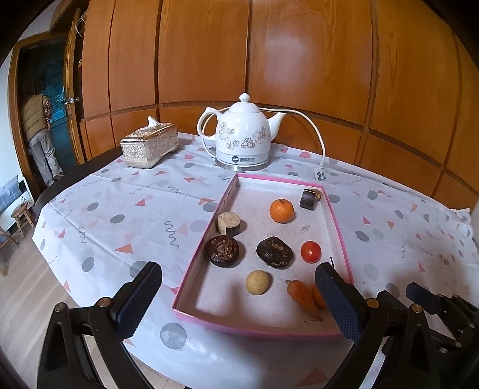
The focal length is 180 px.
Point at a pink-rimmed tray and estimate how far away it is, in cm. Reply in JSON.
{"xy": [213, 299], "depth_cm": 18.9}
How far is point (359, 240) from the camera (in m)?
0.271
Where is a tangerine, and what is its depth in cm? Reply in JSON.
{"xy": [281, 211], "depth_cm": 28.3}
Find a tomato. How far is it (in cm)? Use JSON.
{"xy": [310, 249], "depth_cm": 22.5}
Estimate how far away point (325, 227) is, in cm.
29.4
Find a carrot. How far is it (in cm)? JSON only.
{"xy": [296, 289], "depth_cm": 18.3}
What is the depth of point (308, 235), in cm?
27.8
